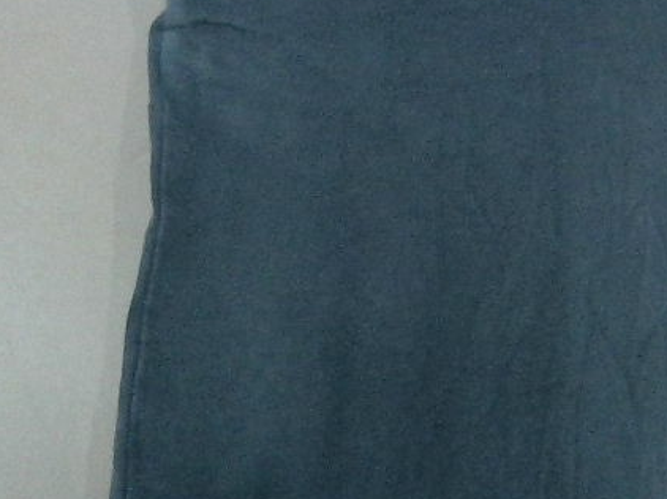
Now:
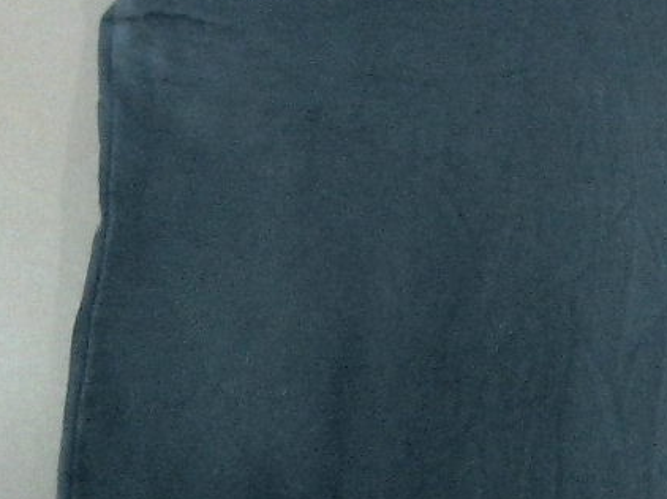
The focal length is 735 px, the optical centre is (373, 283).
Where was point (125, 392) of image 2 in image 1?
[175, 375]
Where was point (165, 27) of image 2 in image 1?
[208, 34]
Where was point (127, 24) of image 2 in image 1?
[175, 32]
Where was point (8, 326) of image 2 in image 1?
[67, 313]
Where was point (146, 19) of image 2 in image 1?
[192, 27]
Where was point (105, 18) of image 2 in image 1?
[154, 26]
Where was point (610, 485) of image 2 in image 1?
[625, 468]
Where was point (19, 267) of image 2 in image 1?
[76, 259]
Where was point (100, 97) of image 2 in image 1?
[149, 99]
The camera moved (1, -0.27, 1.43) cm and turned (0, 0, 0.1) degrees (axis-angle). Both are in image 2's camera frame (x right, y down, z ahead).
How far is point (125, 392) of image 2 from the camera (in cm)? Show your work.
Same point in image 1: (175, 375)
Lens distortion: small
With the camera's turn undone = (175, 375) rotated by (0, 0, -0.1) degrees = (175, 375)
Disparity in x = 175 − 125 = 50 px
Pixels from centre = 175 − 373 = -198 px
Depth = (focal length × move right − pixels from centre × move ahead) ÷ disparity = (735 × 1 − (-198) × 1.43) ÷ 50 = (735 − (-283.14)) ÷ 50 = 1018.14 ÷ 50 = 20.4 cm
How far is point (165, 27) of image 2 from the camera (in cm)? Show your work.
Same point in image 1: (208, 34)
Lens distortion: small
With the camera's turn undone = (208, 34) rotated by (0, 0, -0.1) degrees = (208, 34)
Disparity in x = 208 − 165 = 43 px
Pixels from centre = 208 − 373 = -165 px
Depth = (focal length × move right − pixels from centre × move ahead) ÷ disparity = (735 × 1 − (-165) × 1.43) ÷ 43 = (735 − (-235.95)) ÷ 43 = 970.95 ÷ 43 = 22.6 cm
